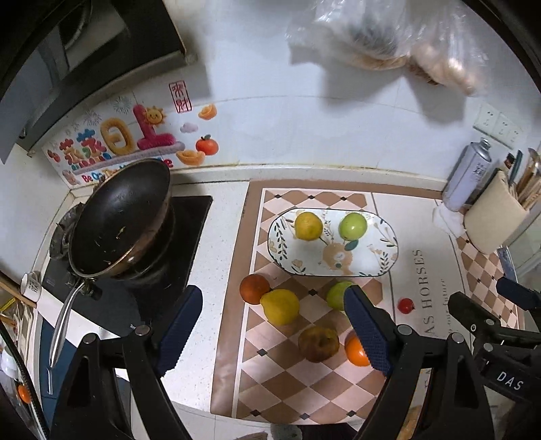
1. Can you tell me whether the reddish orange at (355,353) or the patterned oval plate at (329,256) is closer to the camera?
The reddish orange is nearer.
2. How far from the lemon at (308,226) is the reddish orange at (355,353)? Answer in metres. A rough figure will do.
~0.25 metres
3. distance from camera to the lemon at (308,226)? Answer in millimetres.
I'd estimate 393 millimetres.
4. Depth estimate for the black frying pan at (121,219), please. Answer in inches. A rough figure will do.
17 inches, roughly.
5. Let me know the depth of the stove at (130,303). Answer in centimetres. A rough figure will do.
Around 37 centimetres.
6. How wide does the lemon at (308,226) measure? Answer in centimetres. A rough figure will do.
roughly 6 centimetres
